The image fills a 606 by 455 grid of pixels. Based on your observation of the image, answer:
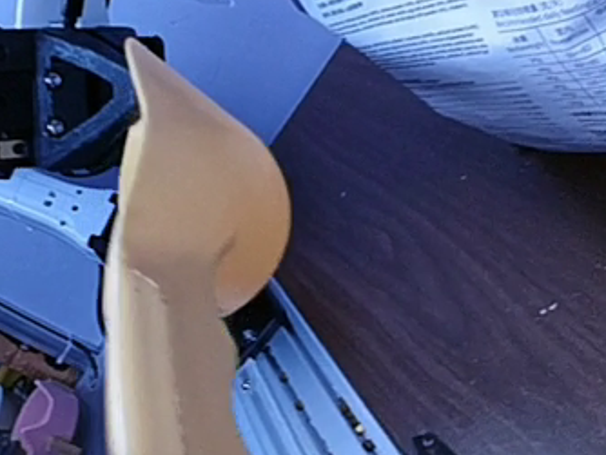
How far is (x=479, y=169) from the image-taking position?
44.2cm

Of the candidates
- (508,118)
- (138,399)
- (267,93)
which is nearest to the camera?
(138,399)

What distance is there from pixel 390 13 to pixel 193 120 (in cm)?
16.3

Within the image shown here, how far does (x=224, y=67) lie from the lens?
0.74m

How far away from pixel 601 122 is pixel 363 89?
1.300ft

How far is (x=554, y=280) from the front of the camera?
34.8cm

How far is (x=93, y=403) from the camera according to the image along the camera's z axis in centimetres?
74.7

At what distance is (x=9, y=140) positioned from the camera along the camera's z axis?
264 mm

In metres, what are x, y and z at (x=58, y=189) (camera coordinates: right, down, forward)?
(-0.229, -0.033, 0.547)

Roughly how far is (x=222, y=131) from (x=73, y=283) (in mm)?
705

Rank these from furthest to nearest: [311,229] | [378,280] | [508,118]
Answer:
[311,229]
[378,280]
[508,118]

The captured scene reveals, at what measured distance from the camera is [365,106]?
0.61 metres

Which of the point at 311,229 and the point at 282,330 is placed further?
the point at 311,229

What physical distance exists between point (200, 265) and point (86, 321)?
745 mm

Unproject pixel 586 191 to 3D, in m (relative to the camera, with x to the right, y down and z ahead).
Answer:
(0.177, -0.017, 0.356)

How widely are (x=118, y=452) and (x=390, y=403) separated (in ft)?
1.09

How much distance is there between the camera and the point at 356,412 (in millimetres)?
420

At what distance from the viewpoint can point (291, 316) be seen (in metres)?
0.54

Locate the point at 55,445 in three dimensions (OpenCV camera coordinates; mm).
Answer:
(-288, 273, 675)

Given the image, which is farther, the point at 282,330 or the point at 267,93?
the point at 267,93

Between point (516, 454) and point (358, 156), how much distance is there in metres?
0.34

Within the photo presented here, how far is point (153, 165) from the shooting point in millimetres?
130

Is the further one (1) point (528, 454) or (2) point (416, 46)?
(1) point (528, 454)
